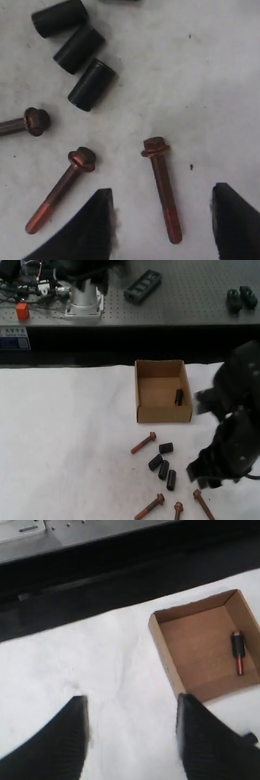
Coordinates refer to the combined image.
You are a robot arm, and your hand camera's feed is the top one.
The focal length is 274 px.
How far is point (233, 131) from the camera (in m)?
0.193
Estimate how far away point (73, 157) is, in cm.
18.4
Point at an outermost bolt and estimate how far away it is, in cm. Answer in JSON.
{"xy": [159, 169], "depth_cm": 18.7}
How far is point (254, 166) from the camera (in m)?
0.193
